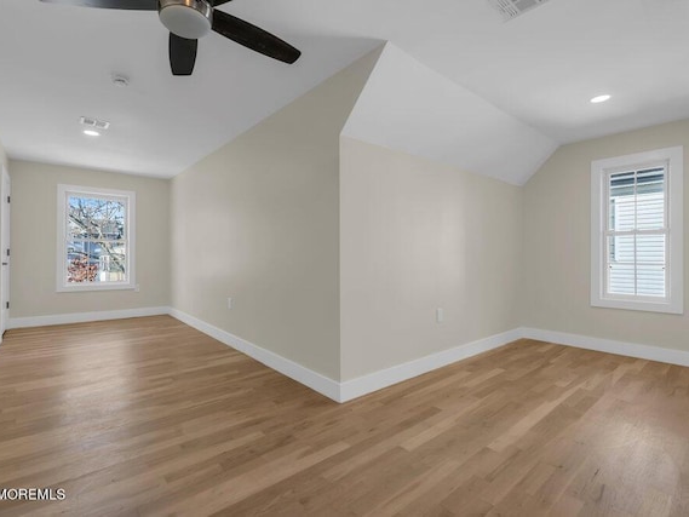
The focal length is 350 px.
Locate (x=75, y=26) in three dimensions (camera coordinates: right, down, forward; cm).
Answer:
(-159, -137, 199)

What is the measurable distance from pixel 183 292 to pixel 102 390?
286 cm

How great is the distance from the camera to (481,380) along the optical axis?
303 centimetres

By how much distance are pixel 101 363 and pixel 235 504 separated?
103 inches

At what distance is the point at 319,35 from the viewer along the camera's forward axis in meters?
2.11

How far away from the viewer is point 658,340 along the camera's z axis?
3.72 meters

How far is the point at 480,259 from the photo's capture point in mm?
3985

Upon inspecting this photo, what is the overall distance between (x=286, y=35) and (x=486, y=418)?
277 cm

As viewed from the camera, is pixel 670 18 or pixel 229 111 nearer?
pixel 670 18

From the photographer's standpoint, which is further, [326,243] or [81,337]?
[81,337]

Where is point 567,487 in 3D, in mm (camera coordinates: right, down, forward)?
(1055, 1085, 1677)

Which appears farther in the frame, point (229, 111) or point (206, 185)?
point (206, 185)

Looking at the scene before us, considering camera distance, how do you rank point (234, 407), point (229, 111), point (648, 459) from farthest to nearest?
point (229, 111) → point (234, 407) → point (648, 459)

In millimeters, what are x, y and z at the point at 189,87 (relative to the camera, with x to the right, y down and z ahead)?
(-1242, -1367, 2722)

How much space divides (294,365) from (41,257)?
458 cm

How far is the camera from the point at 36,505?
144 centimetres

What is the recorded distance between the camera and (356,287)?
2.70m

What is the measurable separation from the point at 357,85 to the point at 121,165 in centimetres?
435

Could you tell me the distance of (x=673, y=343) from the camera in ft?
11.9

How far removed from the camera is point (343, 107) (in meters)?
2.51

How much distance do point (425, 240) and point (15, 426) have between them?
331 cm

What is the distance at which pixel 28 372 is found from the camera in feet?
9.85

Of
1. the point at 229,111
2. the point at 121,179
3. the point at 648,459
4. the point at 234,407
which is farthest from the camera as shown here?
the point at 121,179
